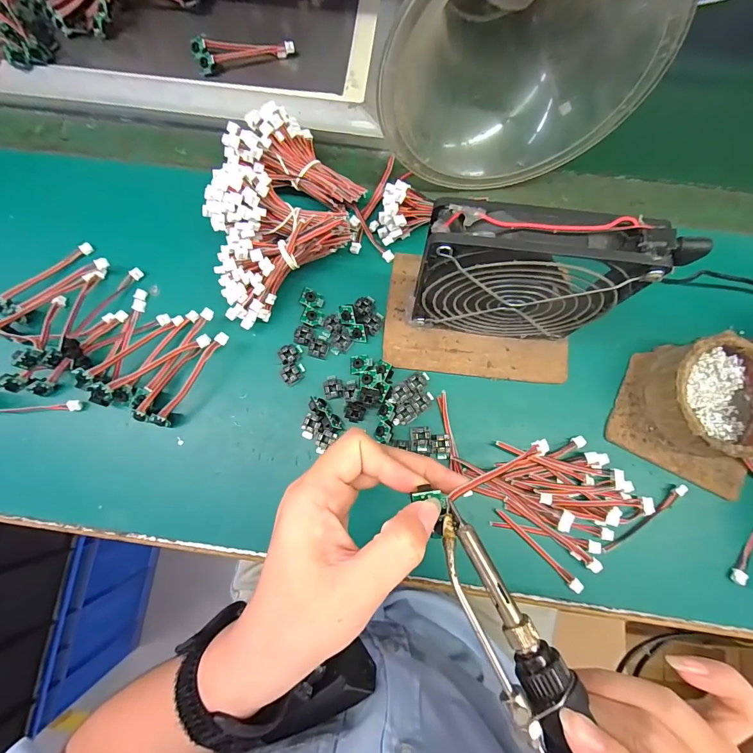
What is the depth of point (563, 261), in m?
0.23
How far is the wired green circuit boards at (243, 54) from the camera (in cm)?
35.2
